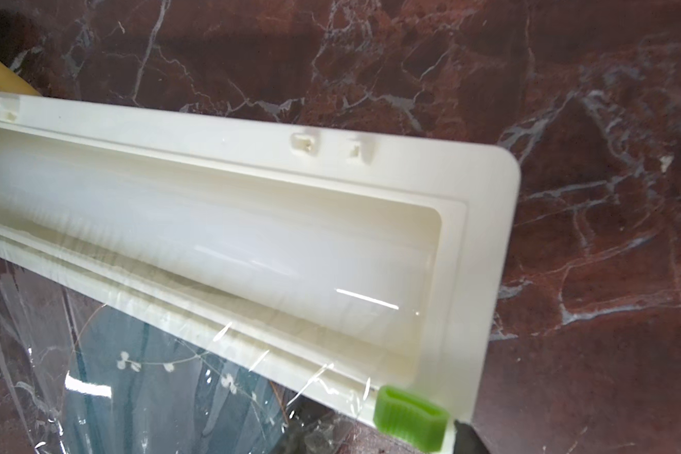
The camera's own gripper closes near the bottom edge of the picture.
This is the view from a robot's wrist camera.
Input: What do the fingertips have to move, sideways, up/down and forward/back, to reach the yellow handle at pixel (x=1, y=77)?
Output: 32.6 cm left, 7.1 cm up, 26.0 cm forward
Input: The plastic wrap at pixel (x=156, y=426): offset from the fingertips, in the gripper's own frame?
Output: 16.9 cm left, 14.9 cm down, 11.3 cm forward
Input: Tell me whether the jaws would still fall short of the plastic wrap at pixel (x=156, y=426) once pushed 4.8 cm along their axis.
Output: yes
